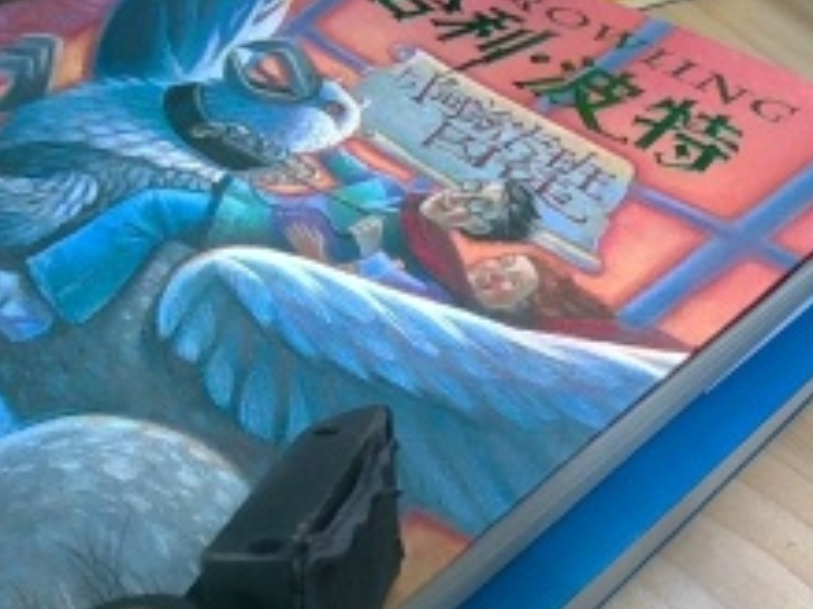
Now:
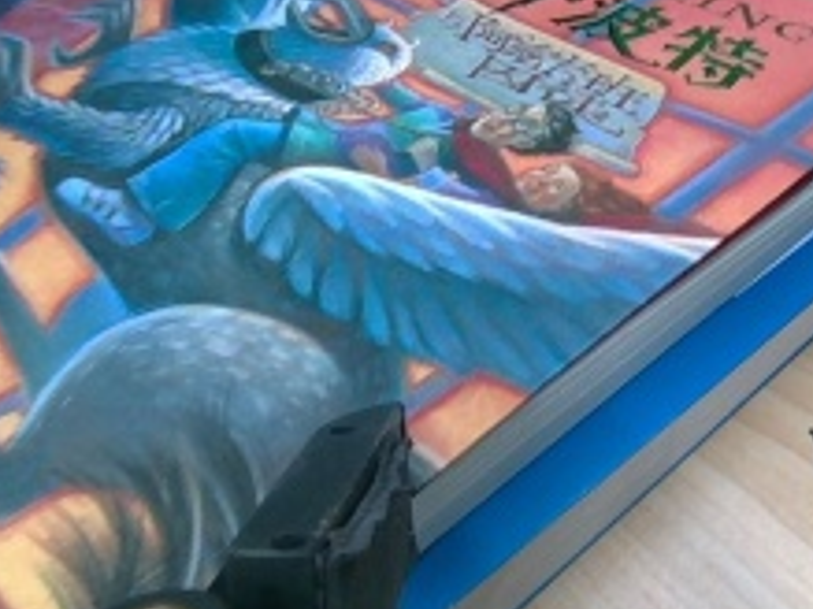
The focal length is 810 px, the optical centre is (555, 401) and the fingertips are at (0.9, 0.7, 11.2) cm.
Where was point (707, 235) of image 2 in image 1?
[674, 349]
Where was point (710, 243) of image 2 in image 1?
[678, 358]
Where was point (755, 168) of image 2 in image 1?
[728, 269]
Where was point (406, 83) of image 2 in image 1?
[352, 150]
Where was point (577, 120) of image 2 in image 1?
[537, 202]
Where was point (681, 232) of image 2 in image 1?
[646, 343]
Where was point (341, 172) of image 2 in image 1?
[274, 254]
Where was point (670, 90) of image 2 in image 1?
[638, 172]
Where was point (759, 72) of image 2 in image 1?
[733, 154]
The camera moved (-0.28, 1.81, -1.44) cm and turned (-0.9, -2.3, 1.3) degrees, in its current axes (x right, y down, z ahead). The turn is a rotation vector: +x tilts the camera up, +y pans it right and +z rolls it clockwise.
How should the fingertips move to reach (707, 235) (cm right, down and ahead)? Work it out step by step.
Match in image 1: (674, 349)
Lens distortion: small
Without the rotation = (674, 349) rotated by (0.9, 2.3, -1.3) degrees = (706, 333)
Disparity in y = 333 − 235 = 98 px
Pixels from centre = 333 − 401 = -68 px
Depth = (focal length × move down − pixels from centre × move ahead) / disparity = (810 × 1.81 − (-68) × (-1.44)) / 98 = (1466.1 − 97.92) / 98 = 1368.18 / 98 = 14.0 cm
Right of the camera = (x − centre x) × depth / focal length = (707 − 555) × 14.0 / 810 = 2.6 cm
Down from the camera = (y − centre y) × depth / focal length = (235 − 401) × 14.0 / 810 = -2.9 cm
Offset = (right, down, depth) − fingertips = (2.6, -2.9, 14.0) − (0.9, 0.7, 11.2) = (1.7, -3.6, 2.8) cm
Is that point where the fingertips would close? no
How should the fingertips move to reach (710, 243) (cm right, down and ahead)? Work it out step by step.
Match in image 1: (678, 358)
Lens distortion: small
Without the rotation = (678, 358) rotated by (0.9, 2.3, -1.3) degrees = (710, 342)
Disparity in y = 342 − 243 = 99 px
Pixels from centre = 342 − 401 = -59 px
Depth = (focal length × move down − pixels from centre × move ahead) / disparity = (810 × 1.81 − (-59) × (-1.44)) / 99 = (1466.1 − 84.96) / 99 = 1381.14 / 99 = 14.0 cm
Right of the camera = (x − centre x) × depth / focal length = (710 − 555) × 14.0 / 810 = 2.7 cm
Down from the camera = (y − centre y) × depth / focal length = (243 − 401) × 14.0 / 810 = -2.7 cm
Offset = (right, down, depth) − fingertips = (2.7, -2.7, 14.0) − (0.9, 0.7, 11.2) = (1.8, -3.4, 2.8) cm
Is that point where the fingertips would close? no
